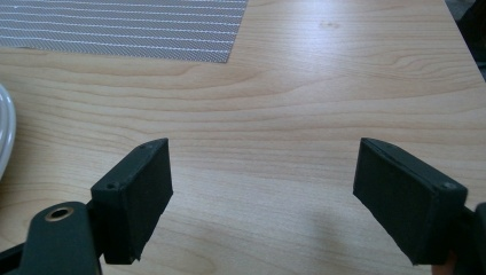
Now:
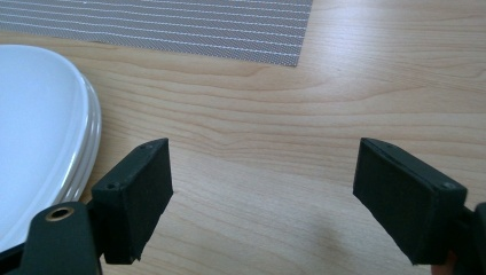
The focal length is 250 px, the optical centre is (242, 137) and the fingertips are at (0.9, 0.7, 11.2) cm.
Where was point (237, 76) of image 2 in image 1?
[168, 75]
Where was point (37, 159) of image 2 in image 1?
out of view
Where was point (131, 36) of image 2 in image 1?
[62, 40]
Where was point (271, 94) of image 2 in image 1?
[199, 92]
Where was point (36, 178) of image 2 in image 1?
out of view
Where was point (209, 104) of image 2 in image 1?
[137, 106]
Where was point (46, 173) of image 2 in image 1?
out of view
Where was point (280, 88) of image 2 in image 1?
[208, 85]
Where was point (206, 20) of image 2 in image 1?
[141, 20]
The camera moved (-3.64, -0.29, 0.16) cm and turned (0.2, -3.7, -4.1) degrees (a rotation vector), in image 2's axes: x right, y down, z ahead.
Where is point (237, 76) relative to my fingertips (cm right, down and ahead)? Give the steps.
Match in image 1: (168, 75)
Lens distortion: small
Corrected for the turn = (168, 75) rotated by (-0.2, 3.7, 4.1) degrees = (190, 72)
Disparity in x = 190 - 237 = -47 px
Pixels from centre = 190 - 242 = -52 px
Depth = (focal length * move right - pixels from centre * move ahead) / disparity = (250 * (-3.64) - (-52) * 0.16) / (-47) = (-910 - (-8.32)) / (-47) = -901.68 / (-47) = 19.2 cm
Right of the camera = (x - centre x) * depth / focal length = (237 - 242) * 19.2 / 250 = -0.4 cm
Down from the camera = (y - centre y) * depth / focal length = (76 - 137) * 19.2 / 250 = -4.7 cm
Offset = (right, down, depth) - fingertips = (-0.4, -4.7, 19.2) - (0.9, 0.7, 11.2) = (-1.3, -5.4, 8.0) cm
Is that point where the fingertips would close? no
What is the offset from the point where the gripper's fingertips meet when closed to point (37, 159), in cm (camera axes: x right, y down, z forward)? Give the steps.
Match in image 1: out of view, so can't triangulate
Depth by eye ~ 14.6 cm
Right of the camera = (x - centre x) * depth / focal length = (37 - 242) * 14.6 / 250 = -12.0 cm
Down from the camera = (y - centre y) * depth / focal length = (159 - 137) * 14.6 / 250 = 1.3 cm
Offset = (right, down, depth) - fingertips = (-12.0, 1.3, 14.6) - (0.9, 0.7, 11.2) = (-12.9, 0.6, 3.4) cm
Is that point where the fingertips would close? no
